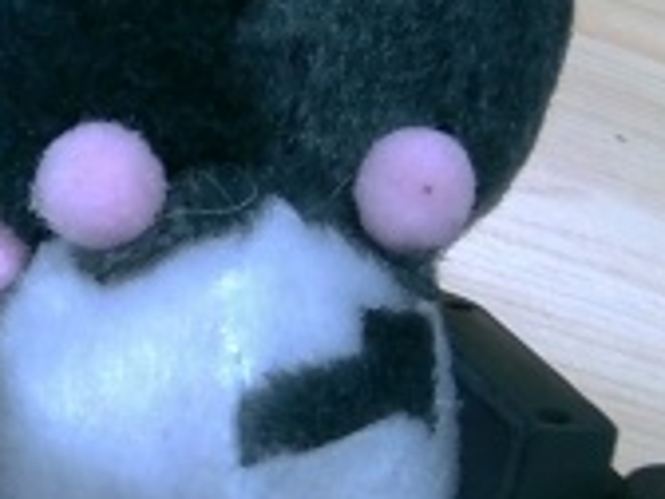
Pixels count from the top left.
Between the point at (17, 453) and the point at (536, 223), the lens is nearest to the point at (17, 453).
In this image, the depth of the point at (338, 378) is roughly 0.07 m.
Looking at the point at (552, 235) and the point at (211, 437), the camera sits closer to the point at (211, 437).
